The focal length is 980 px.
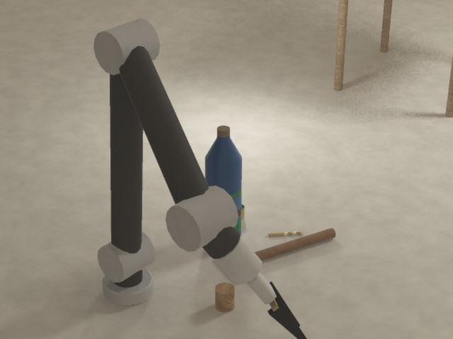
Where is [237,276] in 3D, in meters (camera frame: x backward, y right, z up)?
(-1.767, 0.020, -0.193)

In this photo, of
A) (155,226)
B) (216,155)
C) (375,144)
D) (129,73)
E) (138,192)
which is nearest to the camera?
(129,73)

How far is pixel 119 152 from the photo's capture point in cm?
201.4

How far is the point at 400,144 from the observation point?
2.87 metres

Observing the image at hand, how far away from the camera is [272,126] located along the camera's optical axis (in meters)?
2.97

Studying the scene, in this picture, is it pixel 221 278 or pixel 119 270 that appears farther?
pixel 221 278

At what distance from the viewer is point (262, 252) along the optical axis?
7.667 ft

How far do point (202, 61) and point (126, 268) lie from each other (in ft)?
4.63

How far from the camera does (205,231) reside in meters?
1.69

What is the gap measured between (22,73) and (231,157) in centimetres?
128.4

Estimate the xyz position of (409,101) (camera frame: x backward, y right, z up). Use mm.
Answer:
(-3131, 583, 218)

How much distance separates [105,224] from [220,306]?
0.46m

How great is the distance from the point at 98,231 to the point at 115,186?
1.389 ft

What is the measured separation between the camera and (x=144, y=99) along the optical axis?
5.991 ft

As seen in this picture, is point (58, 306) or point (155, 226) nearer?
point (58, 306)

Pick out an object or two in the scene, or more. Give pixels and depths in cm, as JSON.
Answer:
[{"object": "cylinder", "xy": [224, 297], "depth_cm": 215.4}]

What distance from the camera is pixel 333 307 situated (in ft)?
7.19

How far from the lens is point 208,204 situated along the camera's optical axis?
5.610 feet
